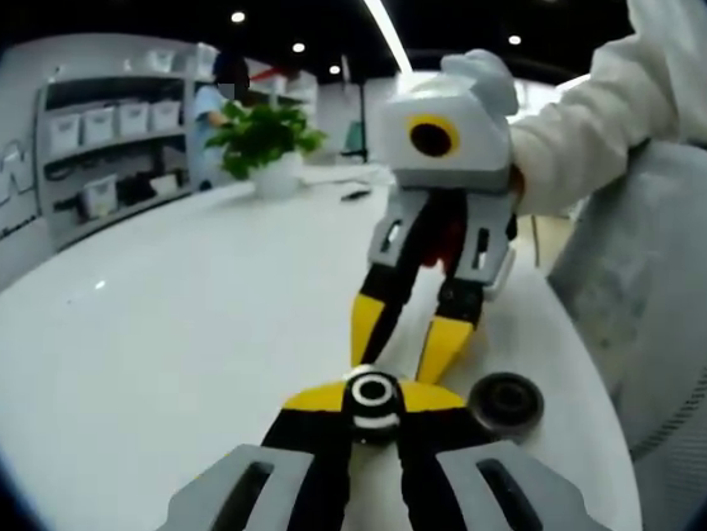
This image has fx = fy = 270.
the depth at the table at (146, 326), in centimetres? 19.6cm, roughly.
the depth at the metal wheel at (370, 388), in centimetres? 12.4cm, roughly.
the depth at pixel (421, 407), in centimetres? 8.6cm, roughly.
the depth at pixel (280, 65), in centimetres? 345.1cm, roughly.
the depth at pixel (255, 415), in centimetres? 12.7cm, roughly.
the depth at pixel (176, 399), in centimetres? 12.9cm, roughly.
